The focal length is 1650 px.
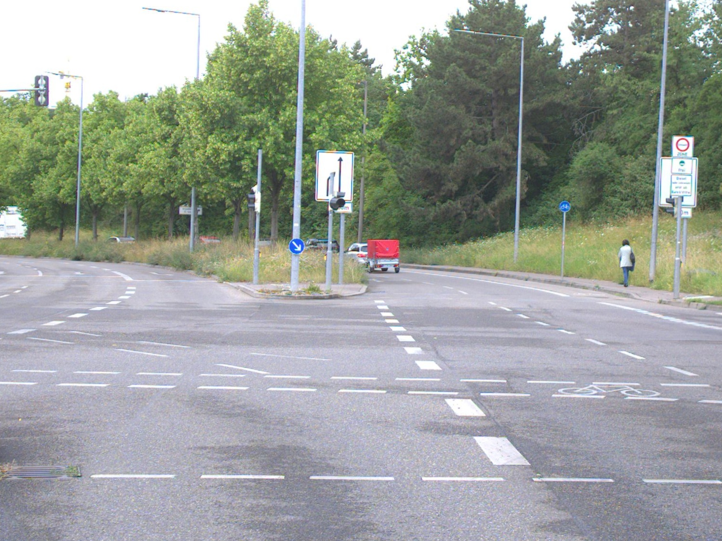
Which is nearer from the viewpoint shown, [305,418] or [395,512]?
[395,512]

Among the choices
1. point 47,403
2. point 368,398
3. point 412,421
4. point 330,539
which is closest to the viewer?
point 330,539

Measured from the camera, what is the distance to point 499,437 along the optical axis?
12.8m

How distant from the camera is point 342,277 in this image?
46495mm

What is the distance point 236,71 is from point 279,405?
50.1 metres

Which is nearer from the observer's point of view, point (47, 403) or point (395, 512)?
point (395, 512)

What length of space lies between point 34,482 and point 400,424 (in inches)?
155

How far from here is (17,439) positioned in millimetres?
11855

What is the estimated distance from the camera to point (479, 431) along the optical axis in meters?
13.0

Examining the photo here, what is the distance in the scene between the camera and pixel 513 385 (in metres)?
17.4

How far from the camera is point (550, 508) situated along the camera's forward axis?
9.27 meters

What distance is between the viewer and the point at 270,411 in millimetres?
14311

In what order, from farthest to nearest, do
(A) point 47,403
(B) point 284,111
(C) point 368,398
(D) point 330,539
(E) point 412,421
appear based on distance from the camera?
1. (B) point 284,111
2. (C) point 368,398
3. (A) point 47,403
4. (E) point 412,421
5. (D) point 330,539

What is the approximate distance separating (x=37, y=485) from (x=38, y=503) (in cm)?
67

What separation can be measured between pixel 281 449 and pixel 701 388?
711 cm

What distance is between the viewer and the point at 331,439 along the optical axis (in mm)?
12354

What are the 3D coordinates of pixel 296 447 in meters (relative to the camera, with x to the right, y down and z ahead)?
(-0.46, 1.25, 11.73)

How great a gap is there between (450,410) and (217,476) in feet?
15.0

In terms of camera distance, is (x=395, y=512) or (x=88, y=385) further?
(x=88, y=385)

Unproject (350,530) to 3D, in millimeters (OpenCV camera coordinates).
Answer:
(-54, 1345, 8613)

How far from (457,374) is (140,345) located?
250 inches

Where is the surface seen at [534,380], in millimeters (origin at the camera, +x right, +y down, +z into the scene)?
(1885, 1195, 18023)

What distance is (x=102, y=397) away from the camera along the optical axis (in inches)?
601
